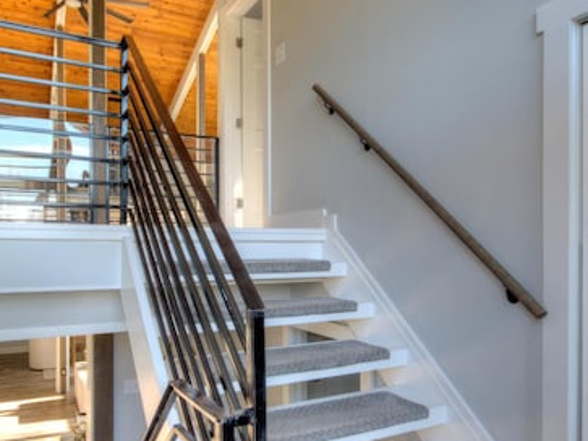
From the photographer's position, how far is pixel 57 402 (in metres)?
7.46

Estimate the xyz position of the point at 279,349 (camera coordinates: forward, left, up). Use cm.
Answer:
(239, 7, -63)

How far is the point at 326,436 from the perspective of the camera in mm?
1862

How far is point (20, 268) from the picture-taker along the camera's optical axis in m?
2.16

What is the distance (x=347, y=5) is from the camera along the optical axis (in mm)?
3099

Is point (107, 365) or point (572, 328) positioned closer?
point (572, 328)

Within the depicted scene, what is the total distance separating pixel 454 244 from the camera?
2239 mm

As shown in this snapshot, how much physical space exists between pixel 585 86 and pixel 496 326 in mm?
938

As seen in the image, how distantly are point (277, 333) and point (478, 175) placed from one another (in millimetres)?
1887

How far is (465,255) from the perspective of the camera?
85.8 inches

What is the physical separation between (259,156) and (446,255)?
2.90 meters

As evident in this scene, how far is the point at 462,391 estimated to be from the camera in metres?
2.14

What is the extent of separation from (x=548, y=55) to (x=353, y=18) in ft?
4.61

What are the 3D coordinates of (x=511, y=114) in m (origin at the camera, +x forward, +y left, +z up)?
(2.03, -0.85, 0.41)

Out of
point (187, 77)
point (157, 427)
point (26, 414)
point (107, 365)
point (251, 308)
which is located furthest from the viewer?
point (187, 77)

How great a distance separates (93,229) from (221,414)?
144 cm

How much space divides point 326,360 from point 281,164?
1.92 m

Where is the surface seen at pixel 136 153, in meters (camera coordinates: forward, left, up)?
(2.47, 0.78, 0.33)

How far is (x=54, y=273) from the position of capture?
2230 millimetres

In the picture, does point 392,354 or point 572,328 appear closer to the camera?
point 572,328

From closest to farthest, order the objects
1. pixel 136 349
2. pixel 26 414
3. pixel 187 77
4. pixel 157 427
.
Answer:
pixel 157 427, pixel 136 349, pixel 26 414, pixel 187 77

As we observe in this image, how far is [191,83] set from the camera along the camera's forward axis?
8.67 m

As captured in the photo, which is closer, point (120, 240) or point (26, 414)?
point (120, 240)
